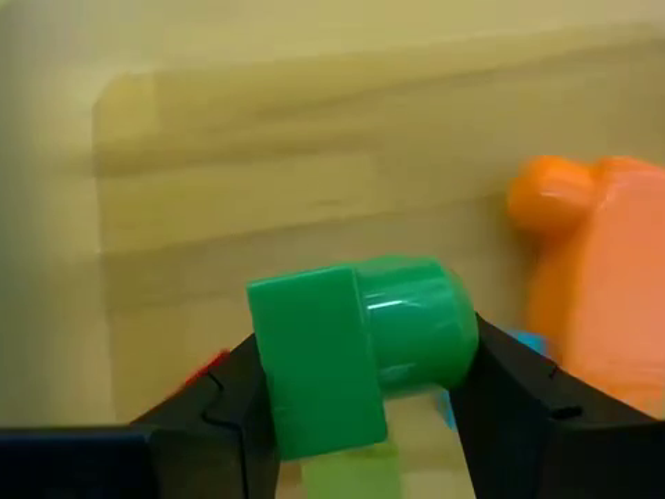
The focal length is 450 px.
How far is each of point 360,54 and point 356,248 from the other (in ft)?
0.253

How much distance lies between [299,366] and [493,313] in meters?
0.119

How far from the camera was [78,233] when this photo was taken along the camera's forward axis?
6.95 inches

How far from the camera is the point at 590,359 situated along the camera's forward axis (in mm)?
144

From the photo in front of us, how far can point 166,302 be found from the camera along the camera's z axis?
0.175 meters

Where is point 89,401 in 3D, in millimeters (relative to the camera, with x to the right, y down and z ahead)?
(-96, 60, 174)

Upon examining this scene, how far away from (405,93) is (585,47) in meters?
0.073

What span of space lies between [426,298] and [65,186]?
0.529 ft

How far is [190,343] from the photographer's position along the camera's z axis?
17.5cm

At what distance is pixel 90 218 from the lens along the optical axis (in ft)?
0.579

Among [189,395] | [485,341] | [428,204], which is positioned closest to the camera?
[189,395]

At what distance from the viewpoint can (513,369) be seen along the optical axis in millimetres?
75

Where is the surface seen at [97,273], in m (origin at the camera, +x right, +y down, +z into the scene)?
(-0.094, 0.010, 0.176)

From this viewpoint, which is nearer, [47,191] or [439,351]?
[439,351]

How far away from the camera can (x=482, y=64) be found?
6.99 inches

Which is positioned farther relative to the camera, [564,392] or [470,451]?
[470,451]

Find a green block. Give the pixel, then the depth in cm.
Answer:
[353,352], 7.6 cm

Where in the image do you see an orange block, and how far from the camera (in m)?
(617, 270), 0.144 m

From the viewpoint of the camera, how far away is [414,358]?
0.257ft
